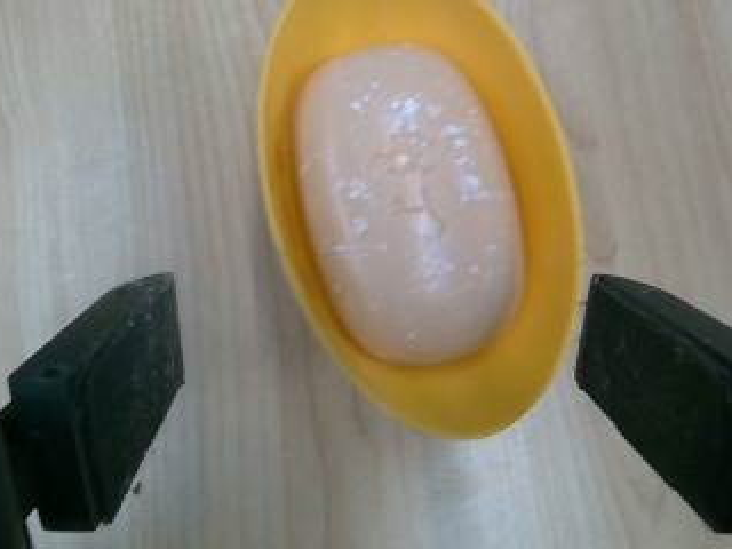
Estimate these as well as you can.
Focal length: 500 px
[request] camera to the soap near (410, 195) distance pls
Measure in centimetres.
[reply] 12.9 cm
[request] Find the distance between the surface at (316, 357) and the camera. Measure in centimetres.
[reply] 17.5 cm
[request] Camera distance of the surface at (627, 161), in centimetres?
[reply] 18.4 cm
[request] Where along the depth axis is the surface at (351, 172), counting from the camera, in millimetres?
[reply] 129 mm
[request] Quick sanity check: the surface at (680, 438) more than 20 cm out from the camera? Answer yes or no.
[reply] No
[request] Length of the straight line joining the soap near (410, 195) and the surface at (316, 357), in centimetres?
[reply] 7.3 cm
